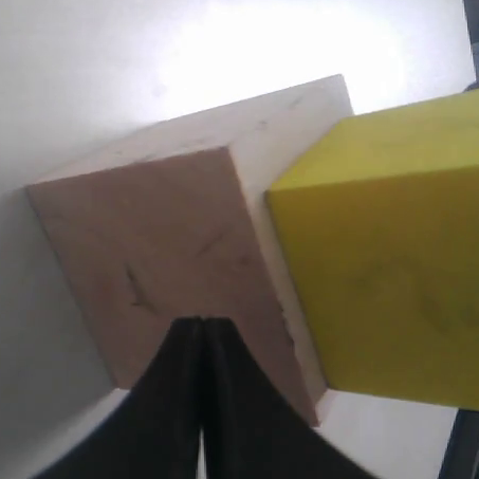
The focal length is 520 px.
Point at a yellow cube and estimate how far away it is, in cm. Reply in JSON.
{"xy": [407, 216], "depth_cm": 11.1}
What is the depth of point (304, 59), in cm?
33.6
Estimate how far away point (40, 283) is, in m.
0.169
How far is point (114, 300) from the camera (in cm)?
16.8
